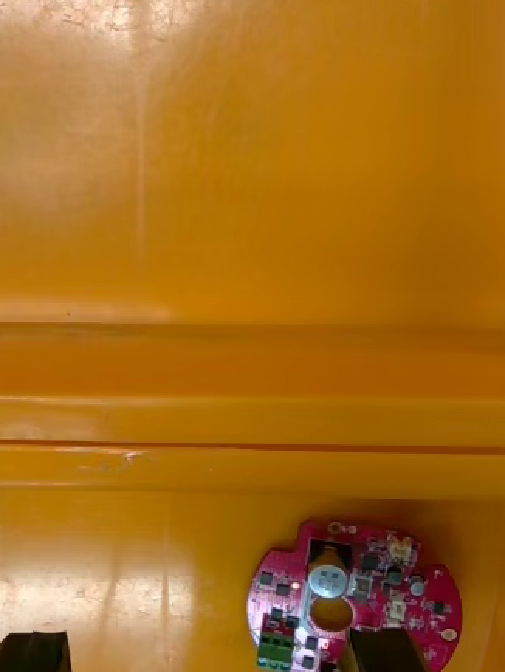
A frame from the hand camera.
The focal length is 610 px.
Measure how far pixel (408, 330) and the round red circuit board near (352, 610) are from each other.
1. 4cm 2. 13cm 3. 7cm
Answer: 2
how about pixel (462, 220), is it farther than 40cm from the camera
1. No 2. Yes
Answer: 1
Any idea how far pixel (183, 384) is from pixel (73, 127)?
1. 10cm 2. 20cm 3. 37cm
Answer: 1
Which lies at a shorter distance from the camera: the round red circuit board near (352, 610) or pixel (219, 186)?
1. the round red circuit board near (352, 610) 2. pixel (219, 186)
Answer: 2
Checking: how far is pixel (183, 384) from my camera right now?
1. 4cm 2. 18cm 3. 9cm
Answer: 2
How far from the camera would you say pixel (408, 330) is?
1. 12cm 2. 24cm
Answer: 2
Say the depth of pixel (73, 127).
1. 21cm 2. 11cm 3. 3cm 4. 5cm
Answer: 1
